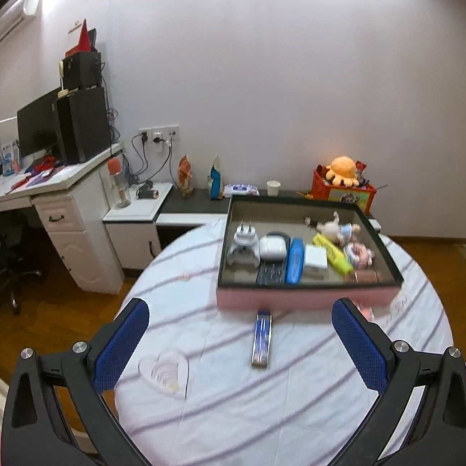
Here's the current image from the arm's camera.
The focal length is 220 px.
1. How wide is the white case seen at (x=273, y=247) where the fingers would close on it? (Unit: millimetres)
I'd say 44 millimetres.
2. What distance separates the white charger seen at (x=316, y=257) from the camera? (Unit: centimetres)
I'd estimate 34.6 centimetres.
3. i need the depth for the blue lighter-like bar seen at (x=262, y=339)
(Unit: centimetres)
Close to 24.9 centimetres.
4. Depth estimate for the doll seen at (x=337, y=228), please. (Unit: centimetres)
That's 38.5 centimetres.
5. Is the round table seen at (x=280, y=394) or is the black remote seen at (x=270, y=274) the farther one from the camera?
It would be the black remote.
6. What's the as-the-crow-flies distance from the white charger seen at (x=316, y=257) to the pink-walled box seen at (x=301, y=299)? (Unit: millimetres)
approx 95 millimetres
